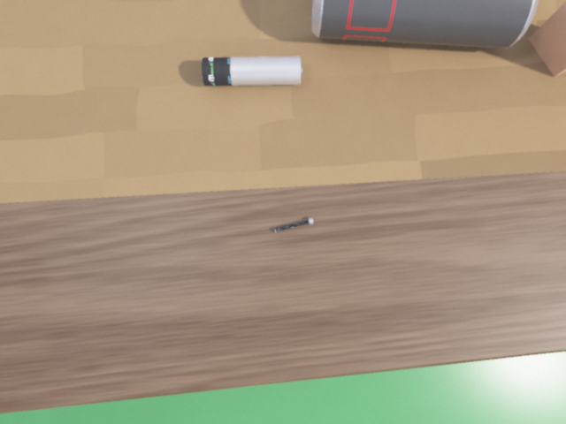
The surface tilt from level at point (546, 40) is 90 degrees.
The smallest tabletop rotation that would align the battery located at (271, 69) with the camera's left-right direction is 1 degree.
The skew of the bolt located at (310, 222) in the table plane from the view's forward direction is 74 degrees.
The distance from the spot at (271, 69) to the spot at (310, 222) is 10 centimetres.
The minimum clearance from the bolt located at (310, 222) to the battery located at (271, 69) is 9 centimetres.
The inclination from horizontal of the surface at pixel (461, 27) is 69 degrees.
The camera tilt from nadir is 10 degrees.
